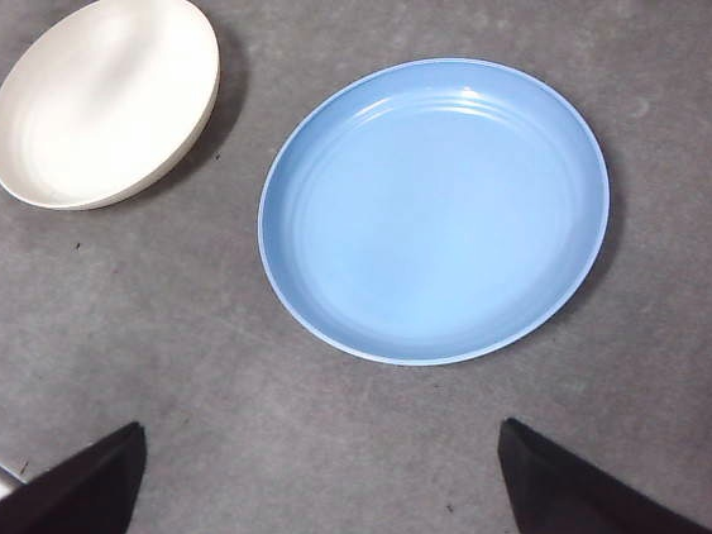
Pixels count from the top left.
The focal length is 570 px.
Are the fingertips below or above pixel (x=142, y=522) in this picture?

above

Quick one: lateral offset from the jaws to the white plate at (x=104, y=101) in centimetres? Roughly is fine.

left by 18 cm

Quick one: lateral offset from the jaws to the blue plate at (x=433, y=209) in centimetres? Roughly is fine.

right by 7 cm

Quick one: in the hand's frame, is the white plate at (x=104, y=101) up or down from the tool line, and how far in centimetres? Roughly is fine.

up by 6 cm

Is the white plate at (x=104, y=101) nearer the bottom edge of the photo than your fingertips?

no

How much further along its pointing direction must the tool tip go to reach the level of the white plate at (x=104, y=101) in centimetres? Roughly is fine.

approximately 39 cm

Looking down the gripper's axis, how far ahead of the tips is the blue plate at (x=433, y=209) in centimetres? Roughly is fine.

approximately 24 cm

